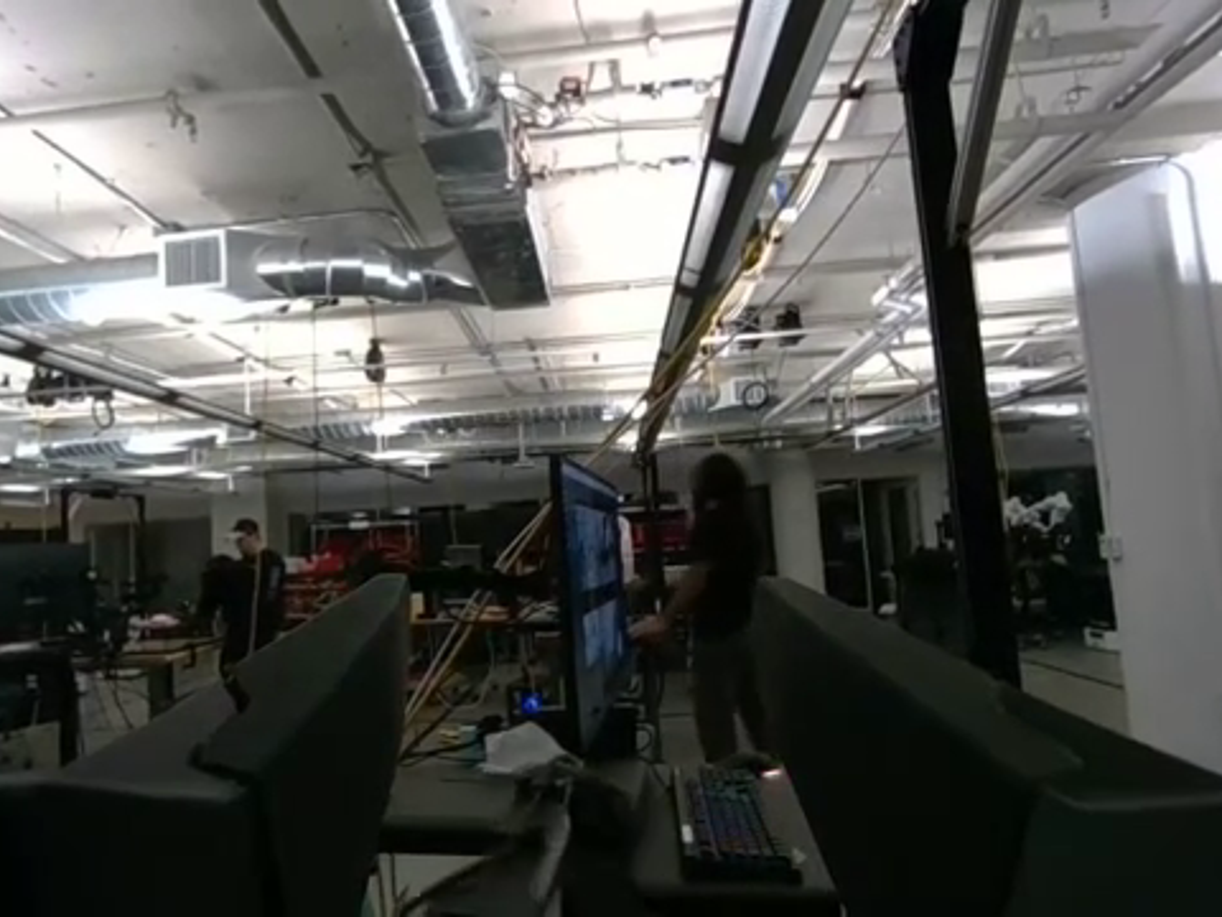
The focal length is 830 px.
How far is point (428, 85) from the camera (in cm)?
249.8
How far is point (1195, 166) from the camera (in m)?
3.59
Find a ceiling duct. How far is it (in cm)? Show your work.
Location: (469, 149)
Endpoints: (432, 162), (510, 141)
Apparent span = √((510 − 432)² + (162 − 141)²) = 81 px
Physical span ≈ 28.1 cm
Distance from the camera = focal length × physical span ÷ apparent span = 830 × 28.1 ÷ 81 = 287.9 cm
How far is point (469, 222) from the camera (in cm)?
316.4
